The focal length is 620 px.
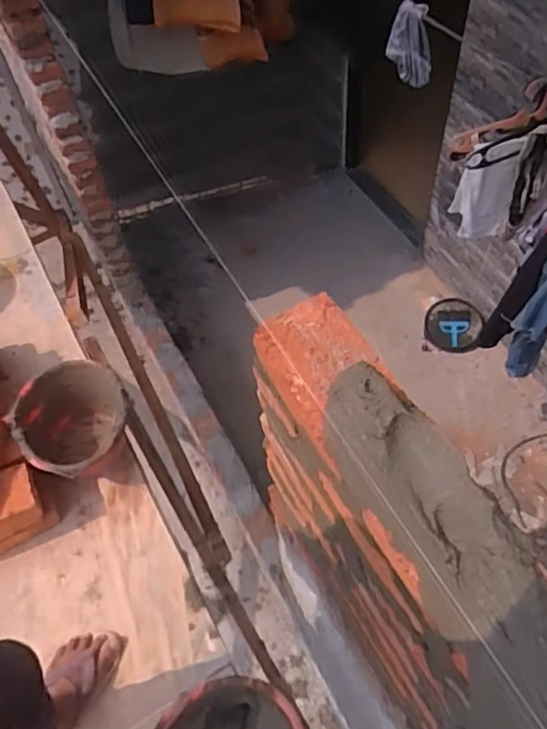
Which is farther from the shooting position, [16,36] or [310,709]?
[310,709]

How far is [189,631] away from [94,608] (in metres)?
0.190

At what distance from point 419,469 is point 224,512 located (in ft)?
6.929

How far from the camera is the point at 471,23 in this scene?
2.027 m

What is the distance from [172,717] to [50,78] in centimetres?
184.5

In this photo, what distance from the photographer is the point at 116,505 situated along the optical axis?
1.373m

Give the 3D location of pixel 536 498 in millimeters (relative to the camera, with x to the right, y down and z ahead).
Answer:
(1056, 532, 2458)

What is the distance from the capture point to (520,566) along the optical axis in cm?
50.0

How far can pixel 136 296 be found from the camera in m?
2.871

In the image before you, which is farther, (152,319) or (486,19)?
(152,319)

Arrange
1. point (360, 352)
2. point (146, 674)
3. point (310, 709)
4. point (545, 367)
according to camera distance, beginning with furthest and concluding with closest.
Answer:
1. point (545, 367)
2. point (310, 709)
3. point (146, 674)
4. point (360, 352)

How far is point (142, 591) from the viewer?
1240mm

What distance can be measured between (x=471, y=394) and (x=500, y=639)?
237.5 centimetres

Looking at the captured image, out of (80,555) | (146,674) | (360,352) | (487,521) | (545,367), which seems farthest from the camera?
(545,367)

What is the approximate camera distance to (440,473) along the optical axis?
543mm

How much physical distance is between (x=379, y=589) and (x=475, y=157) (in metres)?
1.218

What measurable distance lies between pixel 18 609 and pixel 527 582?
105.9cm

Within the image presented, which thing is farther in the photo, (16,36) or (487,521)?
(16,36)

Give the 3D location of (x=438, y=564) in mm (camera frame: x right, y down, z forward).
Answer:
(135, 162, 506)

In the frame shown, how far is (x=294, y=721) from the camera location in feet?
3.288

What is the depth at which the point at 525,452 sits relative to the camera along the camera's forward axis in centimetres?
254.1

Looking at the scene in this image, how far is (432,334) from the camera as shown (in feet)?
9.438

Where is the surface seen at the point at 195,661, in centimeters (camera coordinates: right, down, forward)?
(-14.3, 55.1, 120.0)
